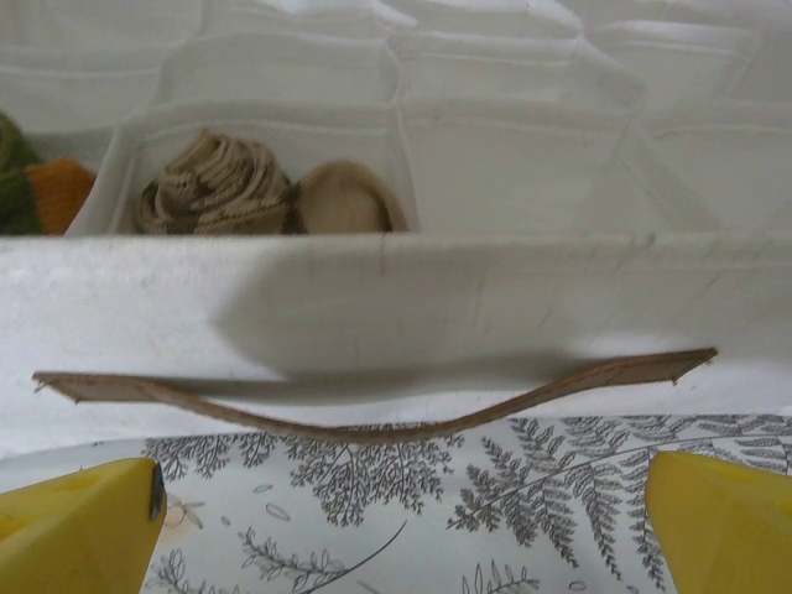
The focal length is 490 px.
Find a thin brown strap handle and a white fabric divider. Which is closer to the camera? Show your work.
Thin brown strap handle: at (670, 365), depth ≈ 13.0 cm
White fabric divider: at (274, 67), depth ≈ 18.3 cm
Comparison: 13.0 < 18.3
Answer: thin brown strap handle
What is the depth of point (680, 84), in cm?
16.5
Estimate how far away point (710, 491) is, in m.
0.08
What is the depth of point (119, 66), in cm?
17.3
